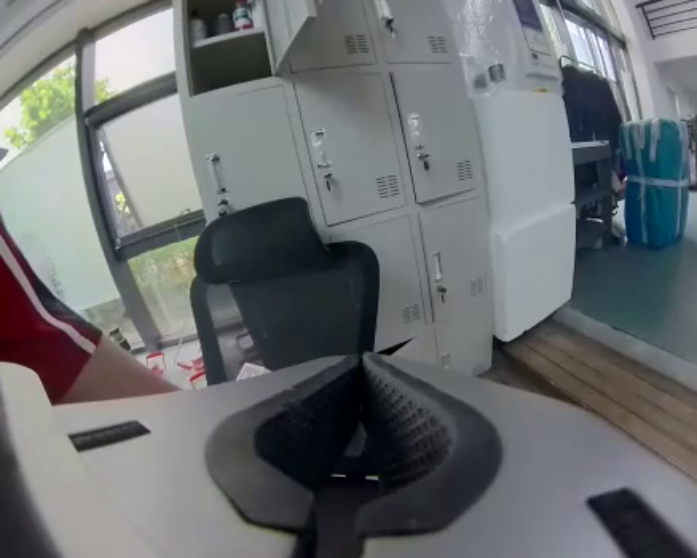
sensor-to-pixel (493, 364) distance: 1122 mm.
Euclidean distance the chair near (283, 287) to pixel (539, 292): 1081 mm.
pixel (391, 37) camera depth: 531 mm.
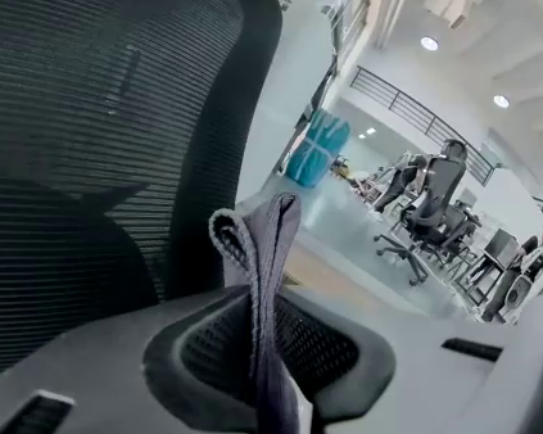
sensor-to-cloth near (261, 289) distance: 102 mm.
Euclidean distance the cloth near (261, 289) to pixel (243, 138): 150 mm.
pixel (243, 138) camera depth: 189 mm.
